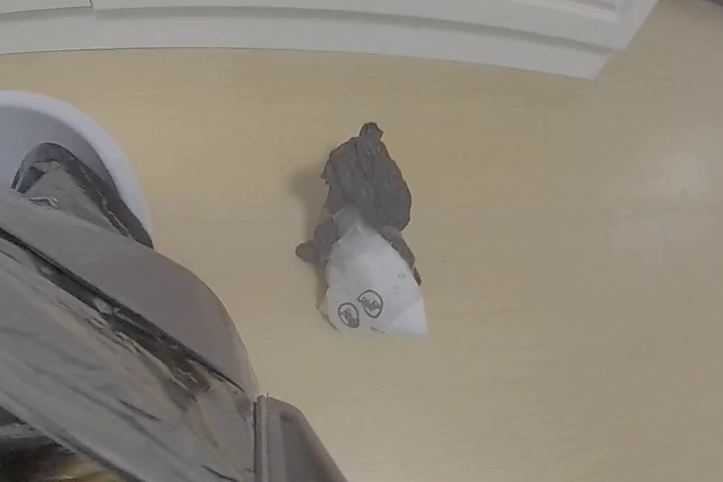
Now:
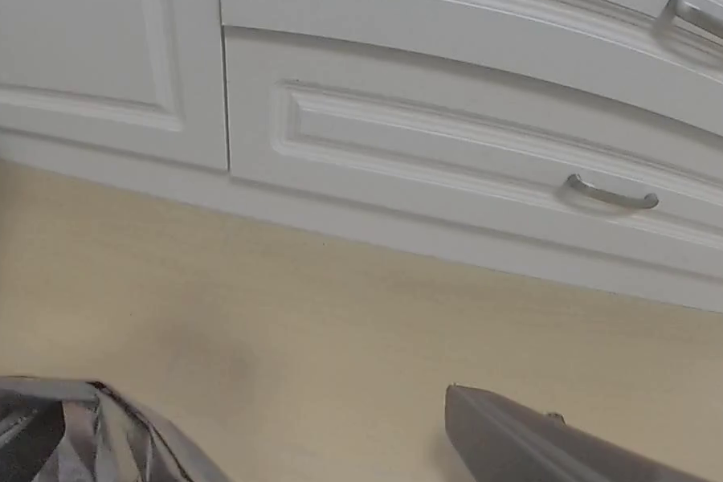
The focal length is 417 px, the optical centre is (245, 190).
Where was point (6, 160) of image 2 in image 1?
out of view
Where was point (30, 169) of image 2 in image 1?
out of view
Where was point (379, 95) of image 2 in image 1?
out of view
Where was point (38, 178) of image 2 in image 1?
out of view
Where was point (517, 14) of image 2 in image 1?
out of view
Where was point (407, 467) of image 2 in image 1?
[272, 201]
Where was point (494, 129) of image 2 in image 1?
out of view
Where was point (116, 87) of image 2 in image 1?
out of view
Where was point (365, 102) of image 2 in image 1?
out of view
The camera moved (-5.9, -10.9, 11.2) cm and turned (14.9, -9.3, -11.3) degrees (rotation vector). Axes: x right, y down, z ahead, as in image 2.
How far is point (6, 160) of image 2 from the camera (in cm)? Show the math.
Same point in image 1: out of view, so can't triangulate
Depth: about 62.8 cm
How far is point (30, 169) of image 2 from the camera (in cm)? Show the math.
Same point in image 1: out of view, so can't triangulate
Depth: about 61.3 cm
